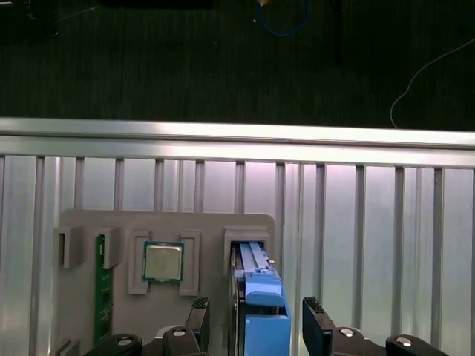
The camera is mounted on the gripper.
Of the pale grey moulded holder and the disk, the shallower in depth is the disk.
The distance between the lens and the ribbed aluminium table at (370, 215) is 29.1 centimeters.
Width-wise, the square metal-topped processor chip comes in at 3.6 centimeters.
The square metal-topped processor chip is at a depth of 26.6 centimeters.
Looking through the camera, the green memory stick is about 26.3 centimeters away.
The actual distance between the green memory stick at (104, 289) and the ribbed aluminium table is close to 26.2 centimeters.
